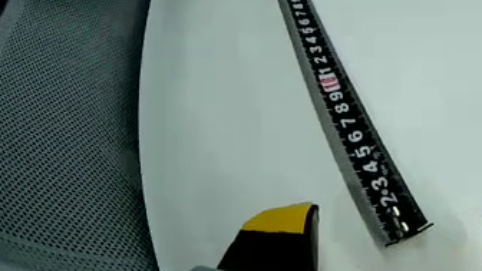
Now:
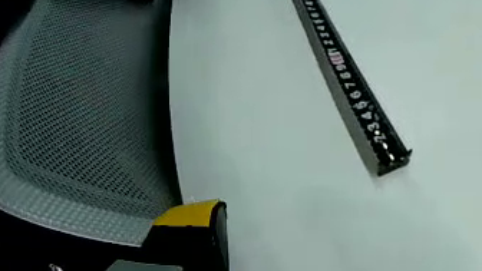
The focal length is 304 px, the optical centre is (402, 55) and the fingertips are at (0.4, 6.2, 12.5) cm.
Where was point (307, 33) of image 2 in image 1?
[293, 42]
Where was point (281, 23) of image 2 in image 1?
[266, 27]
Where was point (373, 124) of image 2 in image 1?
[370, 162]
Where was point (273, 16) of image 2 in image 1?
[257, 19]
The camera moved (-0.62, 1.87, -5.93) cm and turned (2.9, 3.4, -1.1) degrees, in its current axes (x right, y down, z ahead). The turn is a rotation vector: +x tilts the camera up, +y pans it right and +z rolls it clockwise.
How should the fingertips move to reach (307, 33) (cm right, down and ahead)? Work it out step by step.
Same point in image 1: (293, 42)
Lens distortion: small
Corrected for the turn = (293, 42) rotated by (-2.9, -3.4, 1.1) degrees = (272, 55)
Disparity in x = 272 − 307 = -35 px
Pixels from centre = 272 − 402 = -130 px
Depth = (focal length × move right − pixels from centre × move ahead) / disparity = (304 × (-0.62) − (-130) × (-5.93)) / (-35) = (-188.48 − 770.9) / (-35) = -959.38 / (-35) = 27.4 cm
Right of the camera ≈ -8.8 cm
Down from the camera ≈ -2.1 cm
Offset = (right, down, depth) − fingertips = (-8.8, -2.1, 27.4) − (0.4, 6.2, 12.5) = (-9.2, -8.3, 14.9) cm
Would the fingertips close on that exact spot? no
